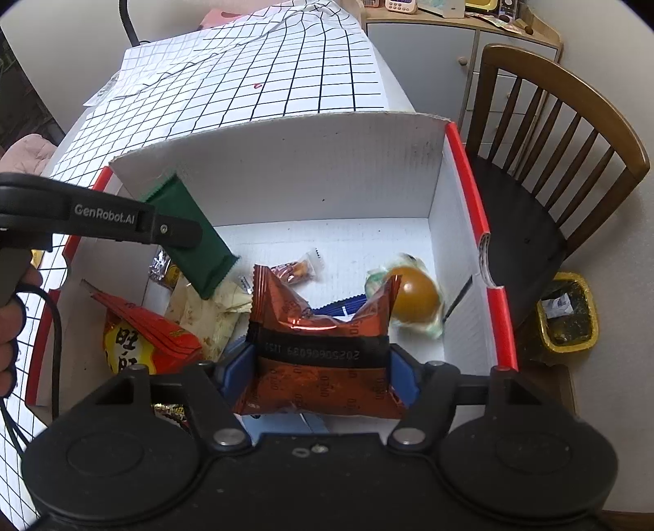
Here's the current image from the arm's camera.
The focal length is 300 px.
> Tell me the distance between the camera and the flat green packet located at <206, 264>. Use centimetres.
20.3 centimetres
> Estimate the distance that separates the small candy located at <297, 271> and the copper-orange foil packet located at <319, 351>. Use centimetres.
12.3 centimetres
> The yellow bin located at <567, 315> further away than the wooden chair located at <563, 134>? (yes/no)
yes
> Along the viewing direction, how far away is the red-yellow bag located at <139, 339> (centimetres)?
16.9 centimetres
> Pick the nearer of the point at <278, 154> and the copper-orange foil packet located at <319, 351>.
the copper-orange foil packet located at <319, 351>
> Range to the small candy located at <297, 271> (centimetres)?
24.2 centimetres
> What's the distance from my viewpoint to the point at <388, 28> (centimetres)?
51.9 centimetres
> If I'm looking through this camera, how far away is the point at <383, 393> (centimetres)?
12.5 centimetres
